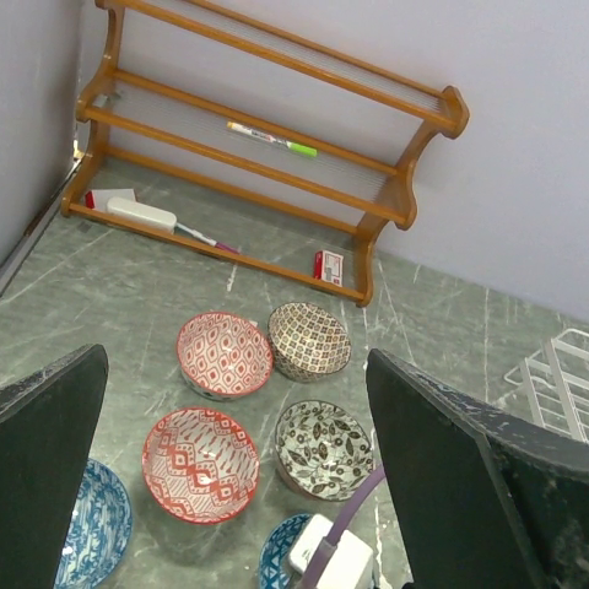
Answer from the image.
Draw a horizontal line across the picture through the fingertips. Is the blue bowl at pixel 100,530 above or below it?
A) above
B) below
B)
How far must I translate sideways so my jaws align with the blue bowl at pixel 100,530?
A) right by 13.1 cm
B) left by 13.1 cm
B)
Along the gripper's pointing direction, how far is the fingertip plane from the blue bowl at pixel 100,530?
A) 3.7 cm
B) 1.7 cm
A)
